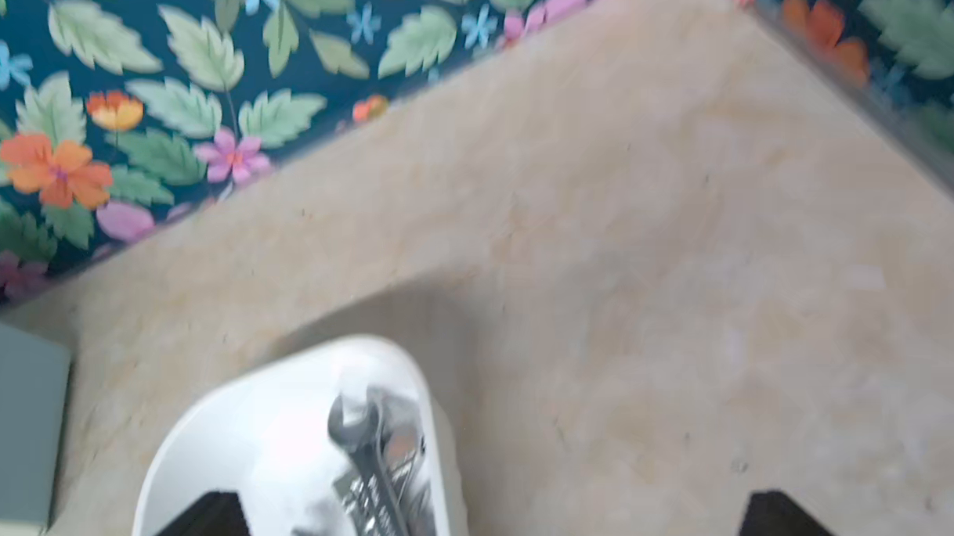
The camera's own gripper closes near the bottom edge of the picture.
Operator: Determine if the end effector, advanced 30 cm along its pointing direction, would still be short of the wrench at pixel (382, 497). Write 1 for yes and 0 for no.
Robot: 0
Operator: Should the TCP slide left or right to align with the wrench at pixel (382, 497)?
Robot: left
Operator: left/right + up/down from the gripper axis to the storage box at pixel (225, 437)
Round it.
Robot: left: 14 cm / down: 15 cm
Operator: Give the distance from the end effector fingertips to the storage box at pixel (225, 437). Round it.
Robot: approx. 26 cm
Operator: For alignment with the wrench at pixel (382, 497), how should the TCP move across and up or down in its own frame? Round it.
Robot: left: 5 cm / down: 16 cm
